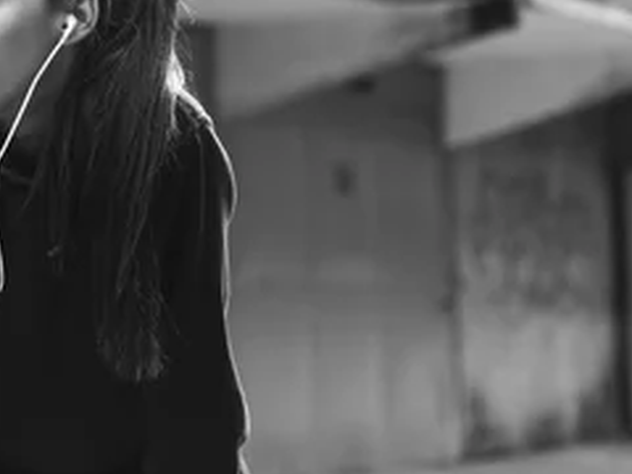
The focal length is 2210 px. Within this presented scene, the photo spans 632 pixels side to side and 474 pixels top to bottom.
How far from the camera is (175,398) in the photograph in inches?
101

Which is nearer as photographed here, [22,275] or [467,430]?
[22,275]

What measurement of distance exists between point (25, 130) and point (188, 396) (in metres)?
0.36

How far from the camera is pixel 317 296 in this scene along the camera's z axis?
12.8 meters

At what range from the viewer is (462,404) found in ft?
46.8

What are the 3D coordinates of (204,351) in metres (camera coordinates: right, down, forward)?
(-0.13, 0.13, 2.56)

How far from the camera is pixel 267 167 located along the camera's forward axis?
40.4ft

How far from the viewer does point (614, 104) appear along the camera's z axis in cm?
1617

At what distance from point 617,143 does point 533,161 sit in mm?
1257

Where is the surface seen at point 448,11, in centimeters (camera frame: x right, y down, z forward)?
(72, -122, 1200)

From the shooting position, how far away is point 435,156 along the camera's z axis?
14.1 m

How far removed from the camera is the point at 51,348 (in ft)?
8.48

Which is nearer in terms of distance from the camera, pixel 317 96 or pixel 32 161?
pixel 32 161

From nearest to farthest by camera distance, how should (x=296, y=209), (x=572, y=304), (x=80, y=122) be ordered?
(x=80, y=122)
(x=296, y=209)
(x=572, y=304)

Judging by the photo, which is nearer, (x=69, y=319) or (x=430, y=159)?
(x=69, y=319)

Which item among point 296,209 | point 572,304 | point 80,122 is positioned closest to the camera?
point 80,122

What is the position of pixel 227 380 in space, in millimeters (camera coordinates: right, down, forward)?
(-104, 168, 2598)

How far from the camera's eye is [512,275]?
584 inches

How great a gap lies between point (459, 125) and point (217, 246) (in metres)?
11.6

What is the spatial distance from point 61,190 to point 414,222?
37.2ft

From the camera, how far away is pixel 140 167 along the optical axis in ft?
8.20

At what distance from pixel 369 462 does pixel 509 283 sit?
2.09 metres
